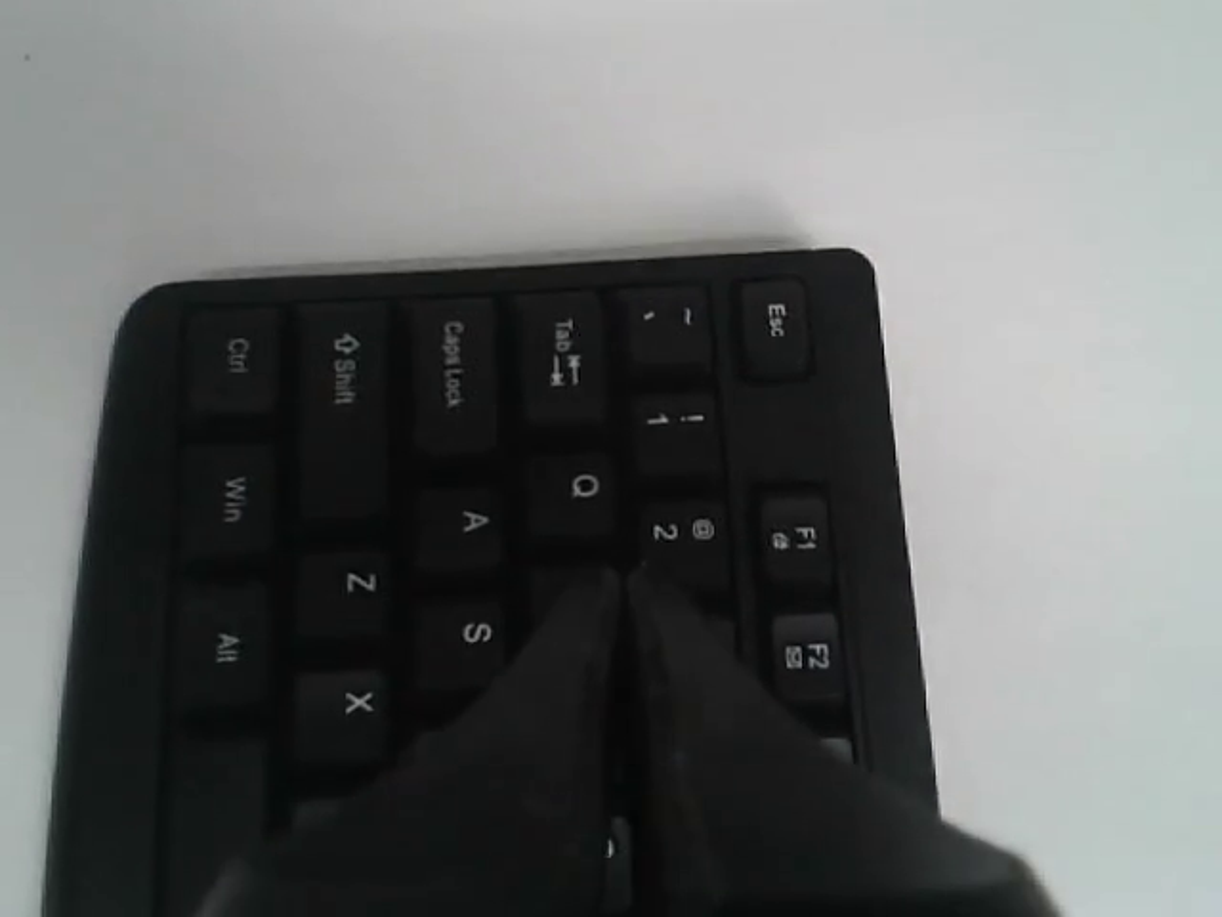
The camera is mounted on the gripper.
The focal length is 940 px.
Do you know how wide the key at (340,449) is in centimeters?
1.4cm

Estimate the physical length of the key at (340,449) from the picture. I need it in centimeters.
3.8cm

